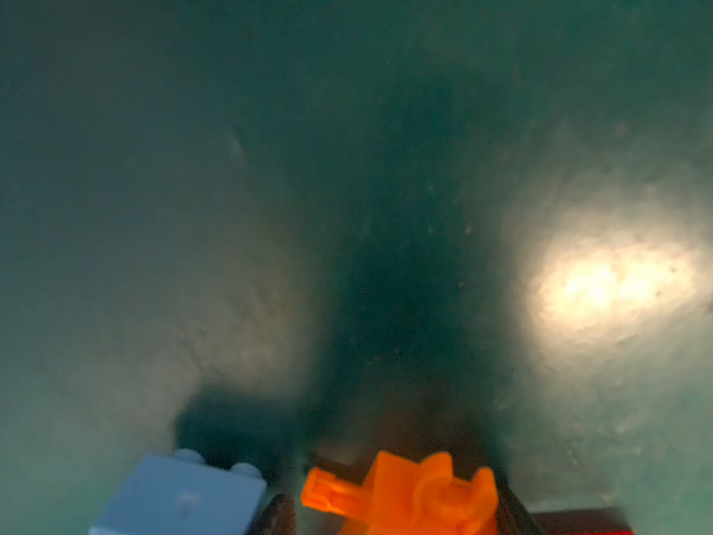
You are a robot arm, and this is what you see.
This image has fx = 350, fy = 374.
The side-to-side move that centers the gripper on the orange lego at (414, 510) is 0.7 centimetres right.
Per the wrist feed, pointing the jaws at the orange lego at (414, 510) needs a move up.
